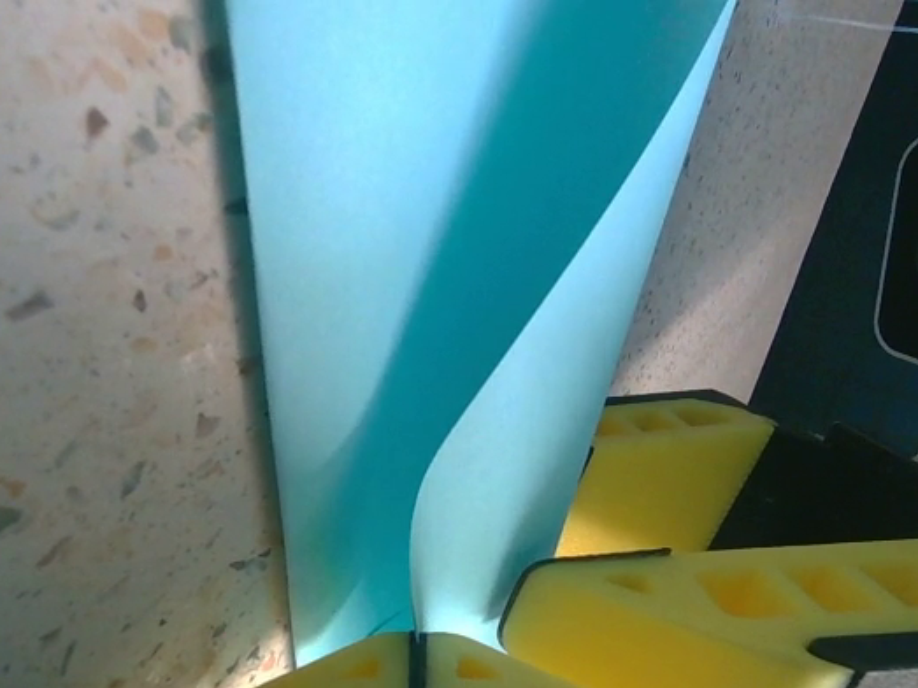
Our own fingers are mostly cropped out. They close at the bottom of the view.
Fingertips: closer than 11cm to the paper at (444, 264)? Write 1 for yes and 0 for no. 1
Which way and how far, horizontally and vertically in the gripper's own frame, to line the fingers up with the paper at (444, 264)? right: 0.3cm, up: 5.2cm
